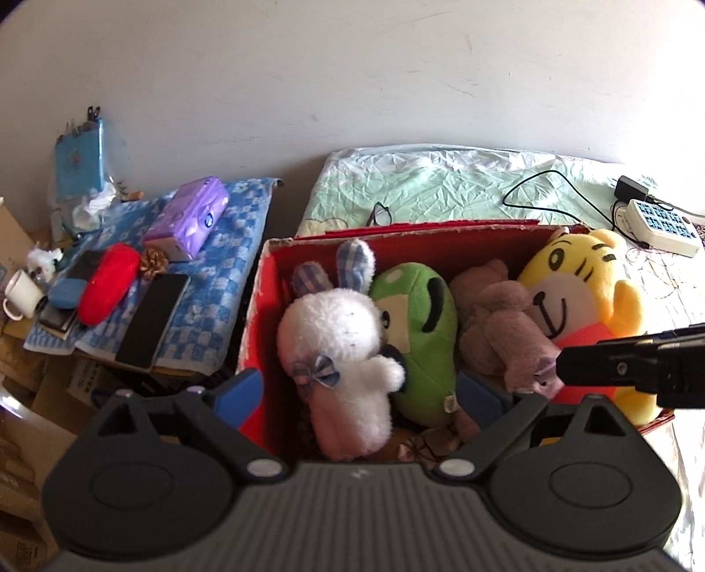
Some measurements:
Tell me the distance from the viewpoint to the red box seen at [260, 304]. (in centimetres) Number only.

24.3

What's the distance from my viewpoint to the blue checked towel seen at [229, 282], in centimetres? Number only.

45.2

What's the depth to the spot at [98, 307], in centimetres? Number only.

39.6

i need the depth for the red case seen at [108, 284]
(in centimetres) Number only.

40.8

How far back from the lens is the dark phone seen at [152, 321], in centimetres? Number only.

40.6

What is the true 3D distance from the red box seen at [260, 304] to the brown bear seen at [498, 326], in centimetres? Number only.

17.5

